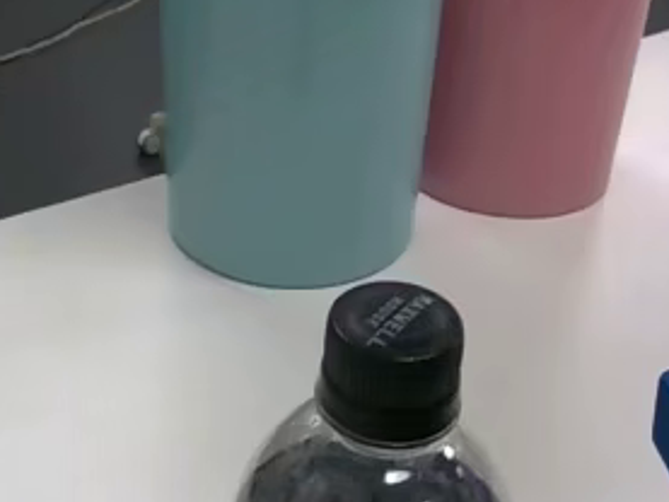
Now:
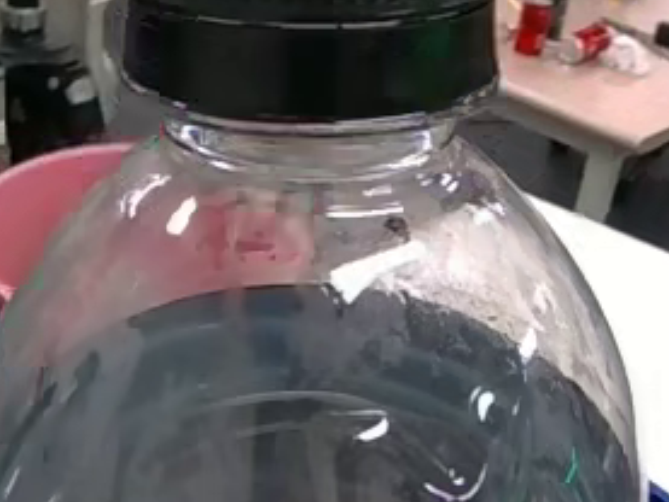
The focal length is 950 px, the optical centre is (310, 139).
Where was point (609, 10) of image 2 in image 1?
out of view
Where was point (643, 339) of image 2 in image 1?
out of view
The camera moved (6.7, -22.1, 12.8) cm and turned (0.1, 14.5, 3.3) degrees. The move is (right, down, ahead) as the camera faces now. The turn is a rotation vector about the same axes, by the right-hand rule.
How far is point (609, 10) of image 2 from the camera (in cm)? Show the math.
Same point in image 1: out of view, so can't triangulate
Depth by eye ≈ 208.1 cm
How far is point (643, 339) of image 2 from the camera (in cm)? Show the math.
Same point in image 1: out of view, so can't triangulate
Depth by eye ≈ 80.0 cm
